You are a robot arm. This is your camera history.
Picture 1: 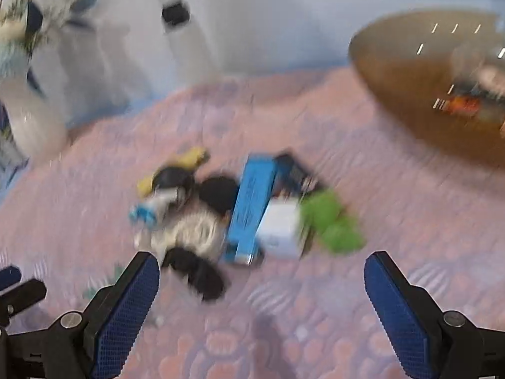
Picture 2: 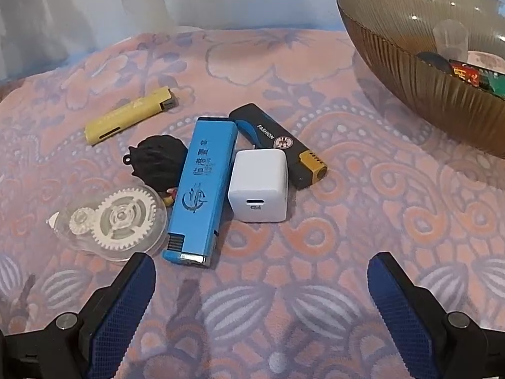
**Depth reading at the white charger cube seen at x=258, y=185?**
5.7 in.

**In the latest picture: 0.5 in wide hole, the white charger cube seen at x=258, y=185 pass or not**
No.

